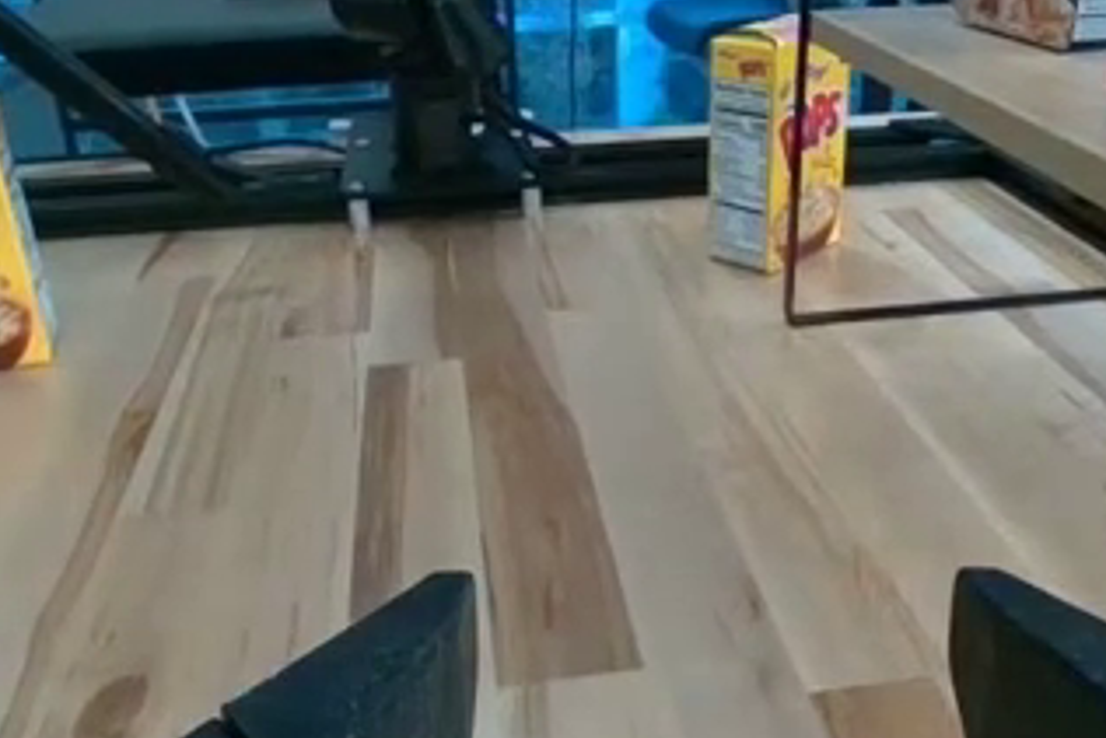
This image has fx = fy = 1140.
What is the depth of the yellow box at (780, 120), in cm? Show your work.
Physical size ≈ 12.6 cm
Edge pixels: (780, 19), (780, 264)
Size in the image = 264 - 19 = 245 px
Distance from the camera = focal length * physical size / size in the image = 1140 * 12.6 / 245 = 58.6 cm
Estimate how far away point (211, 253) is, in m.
0.664
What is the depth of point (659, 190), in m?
0.753
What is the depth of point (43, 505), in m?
0.422
